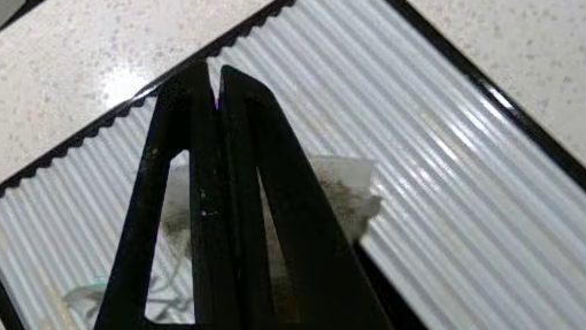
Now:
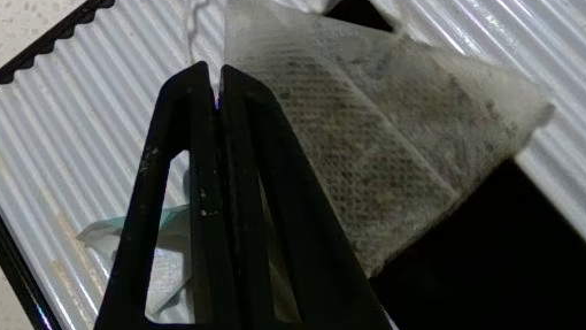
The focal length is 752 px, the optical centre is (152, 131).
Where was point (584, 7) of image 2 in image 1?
[416, 154]
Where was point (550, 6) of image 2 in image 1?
[394, 152]
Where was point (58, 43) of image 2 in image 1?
[53, 160]
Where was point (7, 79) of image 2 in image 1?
[13, 185]
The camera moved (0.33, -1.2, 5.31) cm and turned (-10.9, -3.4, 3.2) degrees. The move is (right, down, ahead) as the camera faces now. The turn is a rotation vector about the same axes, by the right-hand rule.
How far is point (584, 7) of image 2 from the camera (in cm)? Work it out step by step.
In image 1: (416, 154)
Lens distortion: small
Without the rotation = (416, 154) rotated by (10.9, 3.4, -3.2) degrees = (468, -8)
Disparity in x = 468 - 584 = -116 px
Pixels from centre = 468 - 152 = 316 px
Depth = (focal length * move right - pixels from centre * move ahead) / disparity = (752 * 0.33 - 316 * 5.31) / (-116) = (248.16 - 1677.96) / (-116) = -1429.8 / (-116) = 12.3 cm
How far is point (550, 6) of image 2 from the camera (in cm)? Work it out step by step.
In image 1: (394, 152)
Lens distortion: small
Without the rotation = (394, 152) rotated by (10.9, 3.4, -3.2) degrees = (445, -9)
Disparity in x = 445 - 550 = -105 px
Pixels from centre = 445 - 152 = 293 px
Depth = (focal length * move right - pixels from centre * move ahead) / disparity = (752 * 0.33 - 293 * 5.31) / (-105) = (248.16 - 1555.83) / (-105) = -1307.67 / (-105) = 12.5 cm
